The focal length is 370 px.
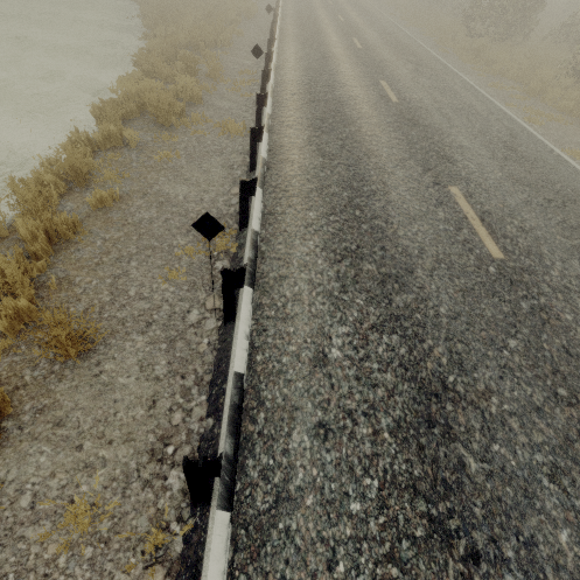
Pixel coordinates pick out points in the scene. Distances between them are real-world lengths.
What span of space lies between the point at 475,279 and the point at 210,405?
3.84 m

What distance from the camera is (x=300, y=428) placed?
3.35 meters

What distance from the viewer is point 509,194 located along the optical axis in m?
7.19

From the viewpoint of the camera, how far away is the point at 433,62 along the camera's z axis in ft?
52.7

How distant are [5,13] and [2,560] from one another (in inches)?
1042

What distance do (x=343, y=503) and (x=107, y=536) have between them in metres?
1.84

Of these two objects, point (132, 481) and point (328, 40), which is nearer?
point (132, 481)

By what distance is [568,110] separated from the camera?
12635mm

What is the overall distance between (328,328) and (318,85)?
1006cm

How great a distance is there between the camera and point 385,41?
18.4 metres

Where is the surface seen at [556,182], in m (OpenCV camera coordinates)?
(5.50, -2.19, 7.90)

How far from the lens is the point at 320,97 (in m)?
10.9

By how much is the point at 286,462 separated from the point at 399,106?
10.5m

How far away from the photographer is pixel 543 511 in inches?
114

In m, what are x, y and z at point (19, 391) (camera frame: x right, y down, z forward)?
(-2.67, 1.01, 3.61)

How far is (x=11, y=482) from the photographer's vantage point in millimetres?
2986

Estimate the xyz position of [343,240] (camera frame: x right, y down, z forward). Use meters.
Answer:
(0.80, -0.71, 5.63)

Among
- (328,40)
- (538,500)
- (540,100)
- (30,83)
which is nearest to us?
(538,500)

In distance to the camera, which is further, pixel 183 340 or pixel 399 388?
pixel 183 340

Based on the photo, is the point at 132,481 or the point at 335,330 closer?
the point at 132,481

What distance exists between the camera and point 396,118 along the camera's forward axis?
32.6 ft

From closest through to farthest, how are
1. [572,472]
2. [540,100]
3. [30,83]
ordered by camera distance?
1. [572,472]
2. [30,83]
3. [540,100]

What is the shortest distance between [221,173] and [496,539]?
6.95 m
